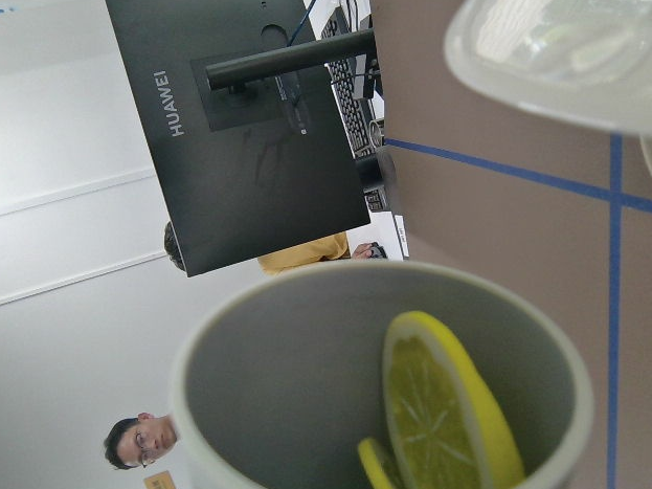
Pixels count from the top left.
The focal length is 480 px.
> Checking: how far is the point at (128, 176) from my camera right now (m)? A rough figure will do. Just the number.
2.45
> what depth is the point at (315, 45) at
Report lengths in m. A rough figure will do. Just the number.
0.73
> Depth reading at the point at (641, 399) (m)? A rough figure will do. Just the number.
0.40
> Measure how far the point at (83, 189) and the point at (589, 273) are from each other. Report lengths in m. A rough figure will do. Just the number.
2.46
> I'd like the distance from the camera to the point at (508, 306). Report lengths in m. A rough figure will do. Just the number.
0.12
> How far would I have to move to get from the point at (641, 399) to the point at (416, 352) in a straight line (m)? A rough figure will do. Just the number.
0.38
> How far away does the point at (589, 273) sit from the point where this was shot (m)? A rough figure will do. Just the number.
0.42
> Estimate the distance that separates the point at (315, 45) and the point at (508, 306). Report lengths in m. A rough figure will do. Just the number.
0.69
